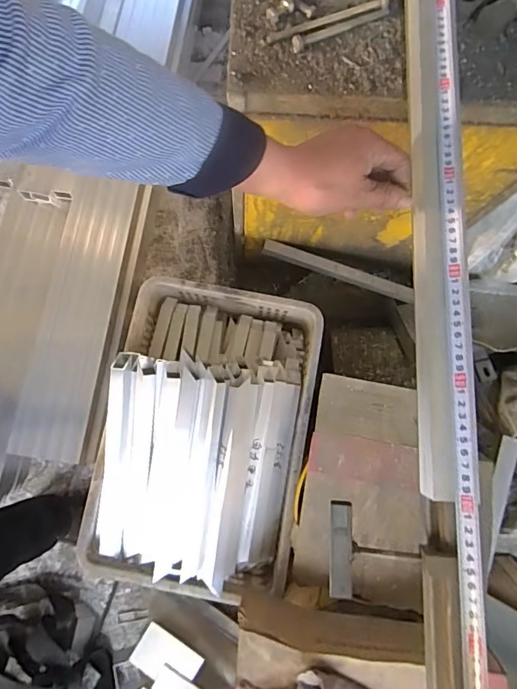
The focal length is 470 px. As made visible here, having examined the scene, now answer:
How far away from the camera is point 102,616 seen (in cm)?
110.6

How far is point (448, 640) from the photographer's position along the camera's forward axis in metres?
0.412

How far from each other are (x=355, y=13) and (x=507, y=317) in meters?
0.784

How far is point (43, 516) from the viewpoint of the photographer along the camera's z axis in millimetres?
989

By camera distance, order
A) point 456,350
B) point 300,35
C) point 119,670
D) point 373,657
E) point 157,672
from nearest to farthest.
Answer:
1. point 456,350
2. point 300,35
3. point 373,657
4. point 157,672
5. point 119,670

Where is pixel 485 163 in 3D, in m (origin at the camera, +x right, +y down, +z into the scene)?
(0.321, -0.263, 0.645)

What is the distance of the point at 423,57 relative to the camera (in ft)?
1.521

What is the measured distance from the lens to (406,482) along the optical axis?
800mm

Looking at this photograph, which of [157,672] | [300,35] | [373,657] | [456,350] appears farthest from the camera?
[157,672]

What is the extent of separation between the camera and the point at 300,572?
32.63 inches

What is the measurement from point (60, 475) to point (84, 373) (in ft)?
1.262

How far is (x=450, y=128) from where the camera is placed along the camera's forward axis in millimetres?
444

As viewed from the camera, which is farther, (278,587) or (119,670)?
(119,670)

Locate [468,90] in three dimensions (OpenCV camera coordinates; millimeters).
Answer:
(243, -299, 516)

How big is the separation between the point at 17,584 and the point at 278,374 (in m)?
0.776

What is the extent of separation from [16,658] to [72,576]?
17.5 cm

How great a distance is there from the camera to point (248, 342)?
3.153 ft

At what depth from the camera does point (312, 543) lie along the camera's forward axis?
0.798 metres

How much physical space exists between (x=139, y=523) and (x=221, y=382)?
0.276 m

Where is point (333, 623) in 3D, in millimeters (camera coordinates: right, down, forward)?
(111, 415, 779)

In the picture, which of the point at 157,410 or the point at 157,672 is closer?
the point at 157,410

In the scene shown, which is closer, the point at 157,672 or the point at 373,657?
the point at 373,657

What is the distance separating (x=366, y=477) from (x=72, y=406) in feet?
1.725
